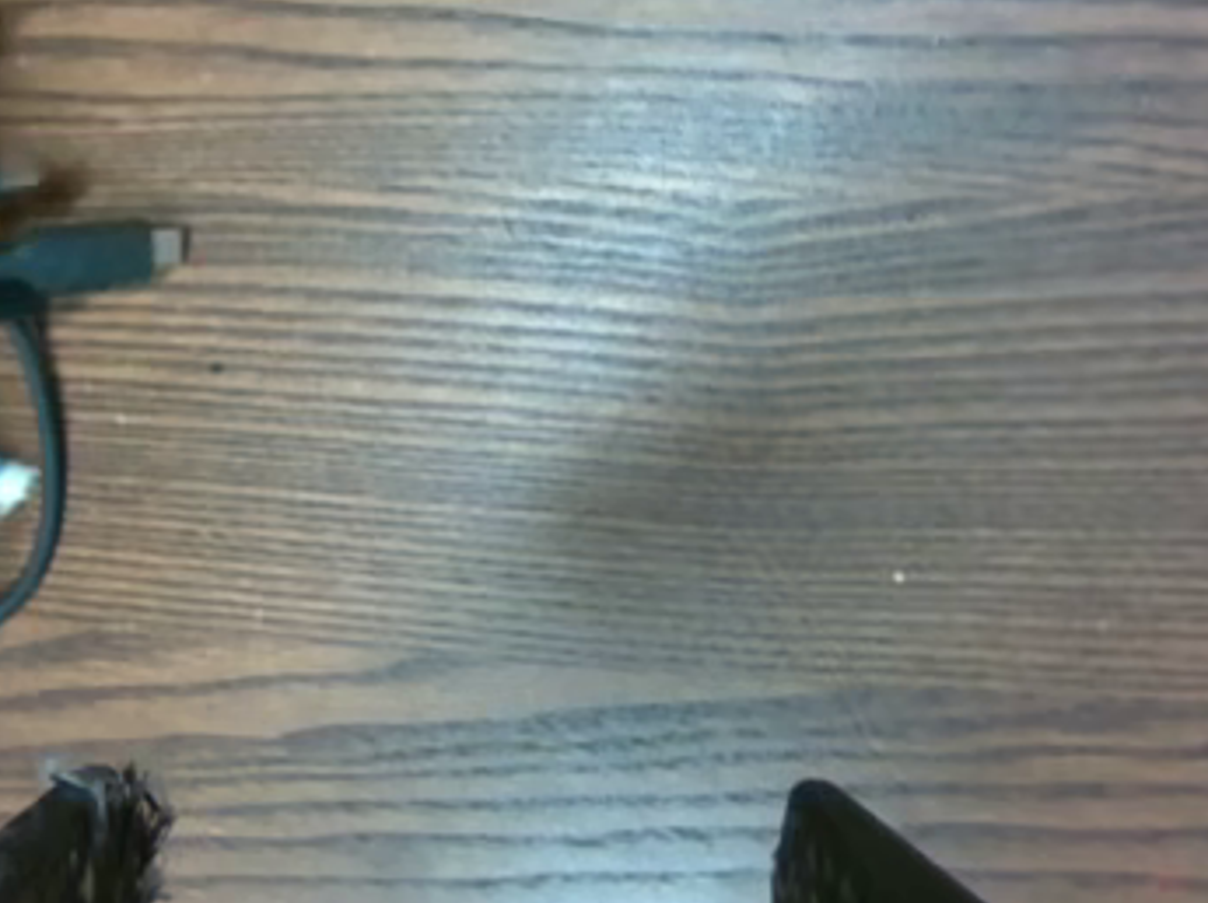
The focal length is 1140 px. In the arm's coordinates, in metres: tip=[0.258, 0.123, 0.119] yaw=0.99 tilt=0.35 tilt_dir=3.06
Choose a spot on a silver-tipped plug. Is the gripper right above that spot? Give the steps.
Silver-tipped plug: at (113, 250)
Going straight down, the gripper lands at: (595, 518)
Gap right in the image ≈ -0.098 m
Gap up in the image ≈ 0.051 m
Image right, in the arm's axes = (cos(yaw), sin(yaw)) = (cos(0.99), sin(0.99)) = (0.549, 0.836)
Image up, in the arm's axes = (-sin(yaw), cos(yaw)) = (-0.836, 0.549)
Move = gap right × image right + gap up × image up = -0.098 × (0.549, 0.836) + 0.051 × (-0.836, 0.549) = (-0.096, -0.054) m
New position = tip + move = (0.258, 0.123) + (-0.096, -0.054) = (0.162, 0.069) m
Distance to move = √((-0.096)² + (-0.054)²) = 0.110 m
Lined up (within 0.02 m)? 0.110 ≥ 0.02, so no
